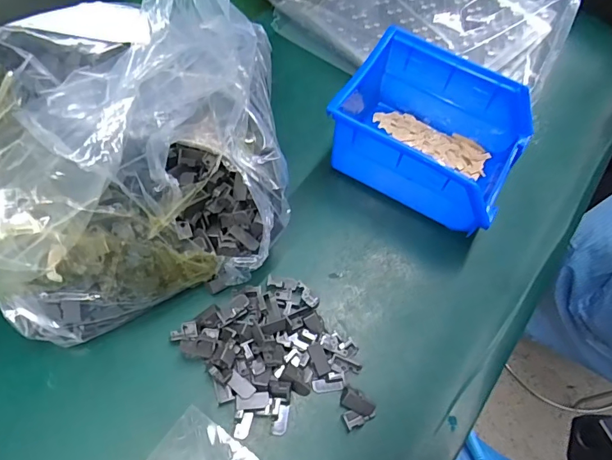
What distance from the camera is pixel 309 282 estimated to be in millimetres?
330

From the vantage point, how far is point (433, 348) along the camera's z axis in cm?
31.0

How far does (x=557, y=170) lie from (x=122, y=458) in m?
0.41

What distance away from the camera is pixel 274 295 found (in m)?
0.32

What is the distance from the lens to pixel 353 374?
29.7 centimetres

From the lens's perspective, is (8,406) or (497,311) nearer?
(8,406)

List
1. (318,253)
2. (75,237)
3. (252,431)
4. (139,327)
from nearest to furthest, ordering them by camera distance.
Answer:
1. (75,237)
2. (252,431)
3. (139,327)
4. (318,253)

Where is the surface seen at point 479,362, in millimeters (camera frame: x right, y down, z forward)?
(119, 92, 301)

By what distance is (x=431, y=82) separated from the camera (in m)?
0.37

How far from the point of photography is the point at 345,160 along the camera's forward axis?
0.36 m

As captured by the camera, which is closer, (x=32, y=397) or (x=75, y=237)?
(x=75, y=237)

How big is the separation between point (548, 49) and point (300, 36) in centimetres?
24.1

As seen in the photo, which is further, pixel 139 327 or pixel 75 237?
pixel 139 327

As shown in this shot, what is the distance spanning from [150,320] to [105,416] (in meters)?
0.07

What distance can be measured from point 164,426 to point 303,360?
0.10 m

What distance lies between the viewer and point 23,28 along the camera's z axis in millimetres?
248

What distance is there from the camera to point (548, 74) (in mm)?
430

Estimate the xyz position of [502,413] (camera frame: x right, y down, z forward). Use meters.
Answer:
(0.467, 0.435, 1.027)

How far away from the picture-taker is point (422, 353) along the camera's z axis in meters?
0.31

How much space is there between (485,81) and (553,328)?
0.68 metres

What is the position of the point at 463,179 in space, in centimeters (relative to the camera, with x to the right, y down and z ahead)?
(10.4, -3.2, 29.7)

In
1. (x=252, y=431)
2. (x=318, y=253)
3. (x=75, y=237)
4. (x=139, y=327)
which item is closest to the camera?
(x=75, y=237)

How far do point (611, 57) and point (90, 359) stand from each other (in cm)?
56.9
